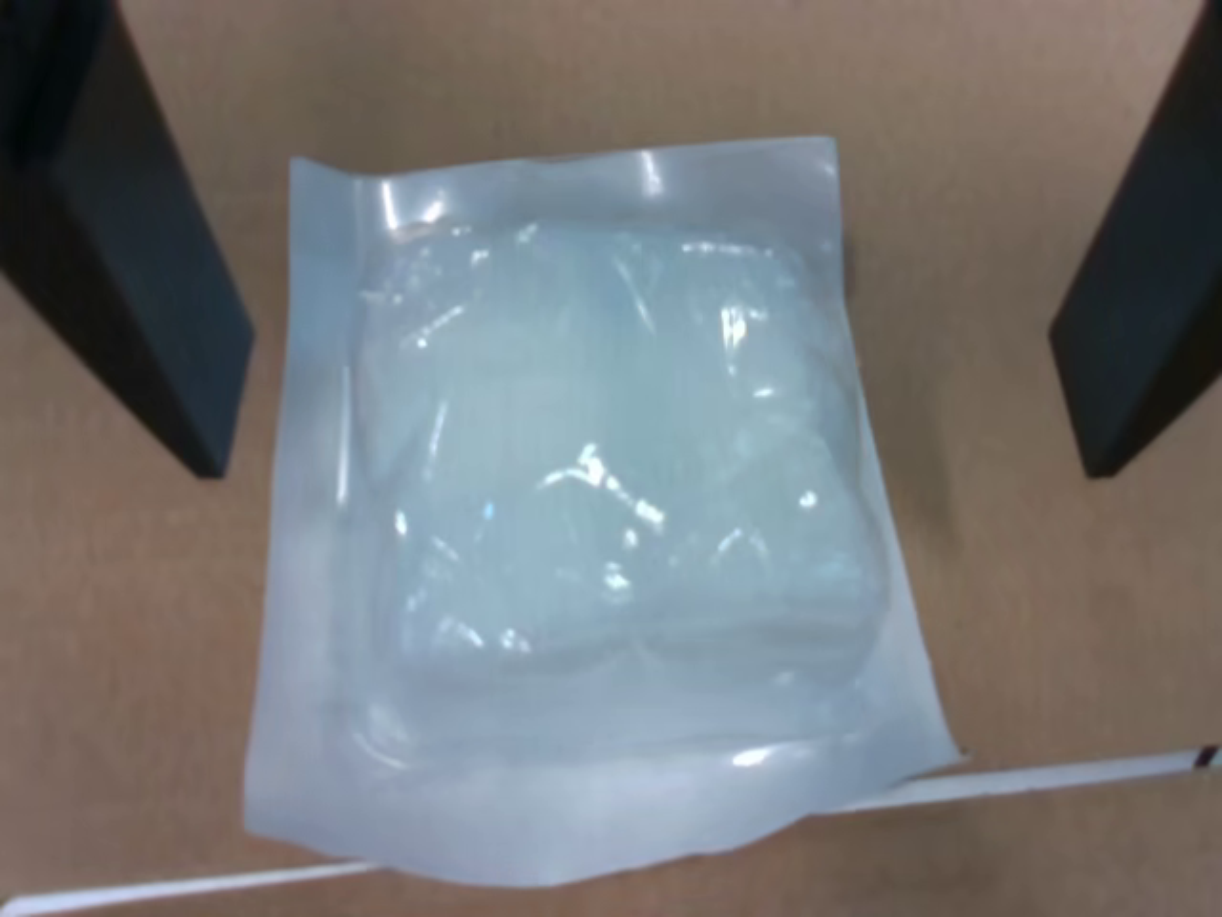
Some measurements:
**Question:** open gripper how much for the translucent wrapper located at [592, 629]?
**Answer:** Approx. 6.9 centimetres.

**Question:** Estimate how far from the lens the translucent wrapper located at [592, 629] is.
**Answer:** Approx. 10.1 centimetres.

